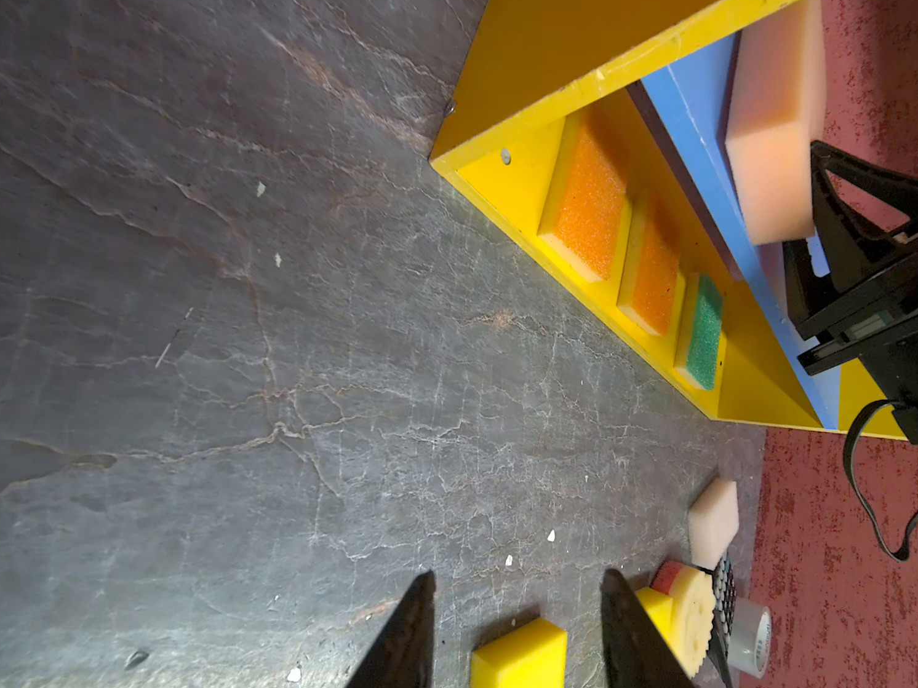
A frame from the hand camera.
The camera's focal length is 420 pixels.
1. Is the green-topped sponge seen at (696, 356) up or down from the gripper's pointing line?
Down.
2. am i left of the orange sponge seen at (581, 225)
Yes.
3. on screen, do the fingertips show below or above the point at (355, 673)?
Above.
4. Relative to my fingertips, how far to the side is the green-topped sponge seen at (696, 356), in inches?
8.1 inches to the right.
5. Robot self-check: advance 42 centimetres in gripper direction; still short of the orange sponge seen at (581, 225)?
No.
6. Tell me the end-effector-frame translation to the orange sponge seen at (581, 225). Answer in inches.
2.0 inches to the right, 1.2 inches up and 10.0 inches forward.
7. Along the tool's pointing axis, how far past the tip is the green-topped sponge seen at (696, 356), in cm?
35.4 centimetres.
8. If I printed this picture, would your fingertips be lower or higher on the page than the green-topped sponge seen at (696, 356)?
Lower.
